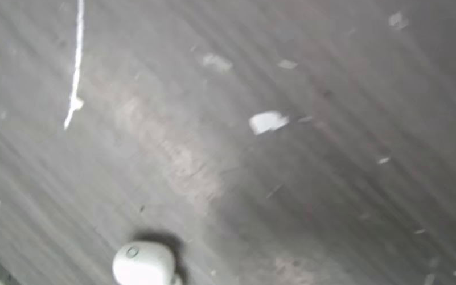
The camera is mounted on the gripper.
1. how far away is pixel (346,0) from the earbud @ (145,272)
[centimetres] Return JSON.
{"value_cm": 10.5}
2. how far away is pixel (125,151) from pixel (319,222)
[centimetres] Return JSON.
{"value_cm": 7.2}
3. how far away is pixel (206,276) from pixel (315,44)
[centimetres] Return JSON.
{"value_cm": 8.6}
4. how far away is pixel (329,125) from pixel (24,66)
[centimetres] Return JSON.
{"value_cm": 10.9}
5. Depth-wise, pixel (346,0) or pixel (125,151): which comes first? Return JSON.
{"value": "pixel (346,0)"}
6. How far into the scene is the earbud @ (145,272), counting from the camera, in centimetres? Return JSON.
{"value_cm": 13.0}
